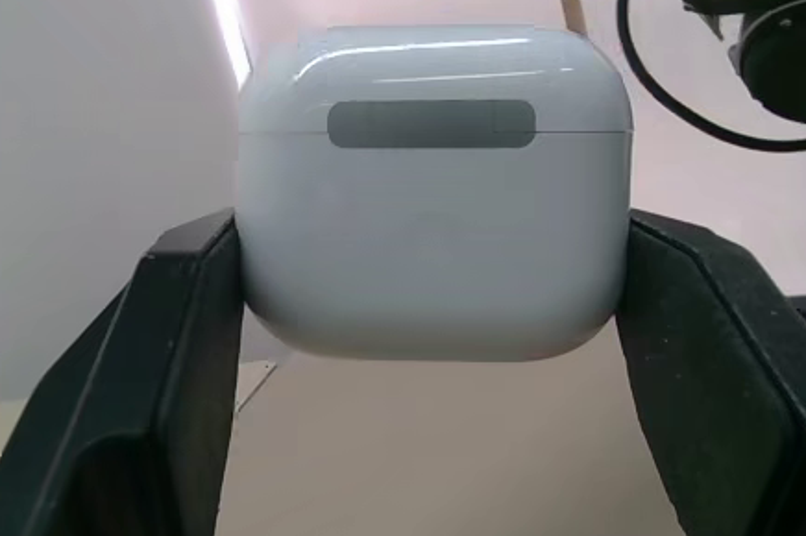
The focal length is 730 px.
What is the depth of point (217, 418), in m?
0.081
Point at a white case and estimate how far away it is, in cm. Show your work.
Pixel: (433, 172)
Endpoints: (239, 193), (627, 193)
Size in pixels = 627 - 239 = 388 px
Actual size: about 4.6 cm
Distance from the camera = focal length * actual size / size in pixels = 730 * 4.6 / 388 = 8.7 cm
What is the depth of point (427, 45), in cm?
8.6
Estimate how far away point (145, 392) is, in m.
0.062
